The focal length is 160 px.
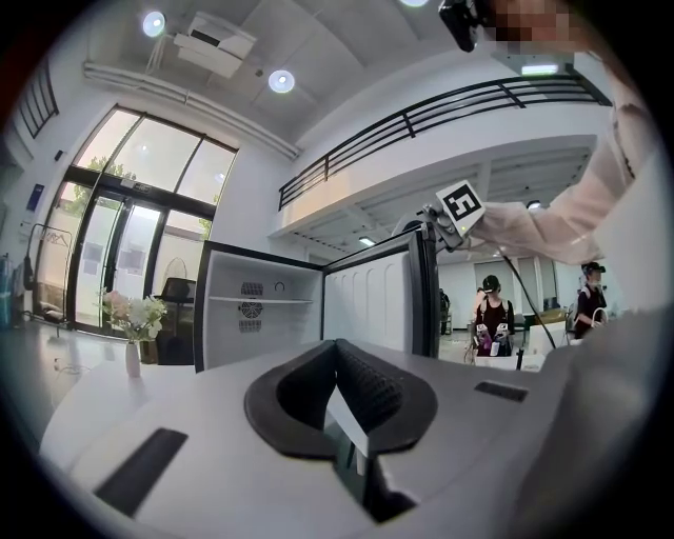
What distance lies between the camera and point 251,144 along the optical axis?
3251 mm

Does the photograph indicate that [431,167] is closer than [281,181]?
Yes

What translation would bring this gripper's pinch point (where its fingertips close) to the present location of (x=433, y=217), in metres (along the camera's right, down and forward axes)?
(0.184, -0.142, 0.167)

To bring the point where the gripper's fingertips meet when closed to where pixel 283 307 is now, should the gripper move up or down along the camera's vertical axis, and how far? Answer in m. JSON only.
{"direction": "down", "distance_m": 0.145}

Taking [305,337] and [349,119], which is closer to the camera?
[305,337]

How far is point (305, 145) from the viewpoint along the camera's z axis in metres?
3.678

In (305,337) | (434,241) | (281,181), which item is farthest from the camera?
(281,181)

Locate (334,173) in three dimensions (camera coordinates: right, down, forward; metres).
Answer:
(-0.022, -1.556, 2.543)

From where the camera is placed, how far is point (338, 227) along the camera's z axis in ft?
11.636

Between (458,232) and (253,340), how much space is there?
0.729 metres

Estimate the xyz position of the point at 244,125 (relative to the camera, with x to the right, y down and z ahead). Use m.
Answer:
(-2.204, -3.334, 2.816)

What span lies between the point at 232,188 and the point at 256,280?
3489mm

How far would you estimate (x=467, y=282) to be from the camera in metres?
4.860

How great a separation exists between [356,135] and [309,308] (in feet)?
9.773

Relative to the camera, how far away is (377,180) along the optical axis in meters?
1.771

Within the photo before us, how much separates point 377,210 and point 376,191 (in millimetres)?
922

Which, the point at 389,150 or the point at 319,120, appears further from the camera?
the point at 319,120

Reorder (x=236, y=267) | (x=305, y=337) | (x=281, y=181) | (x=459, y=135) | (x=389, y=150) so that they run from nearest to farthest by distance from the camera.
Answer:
1. (x=236, y=267)
2. (x=305, y=337)
3. (x=459, y=135)
4. (x=389, y=150)
5. (x=281, y=181)

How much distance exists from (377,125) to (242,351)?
318.2 cm

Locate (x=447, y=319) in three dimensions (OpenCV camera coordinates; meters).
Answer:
(4.138, 2.120, 5.011)

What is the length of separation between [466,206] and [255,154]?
4.697 meters

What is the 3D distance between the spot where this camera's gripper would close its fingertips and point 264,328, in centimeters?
61.2

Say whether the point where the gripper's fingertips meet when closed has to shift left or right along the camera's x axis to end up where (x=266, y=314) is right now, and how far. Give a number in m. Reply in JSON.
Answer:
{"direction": "left", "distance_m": 0.293}

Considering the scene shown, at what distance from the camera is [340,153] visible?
2.483 meters

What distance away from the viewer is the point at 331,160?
2.651 m

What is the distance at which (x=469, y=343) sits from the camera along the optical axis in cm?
336.7

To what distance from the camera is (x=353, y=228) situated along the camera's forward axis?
352.5 cm
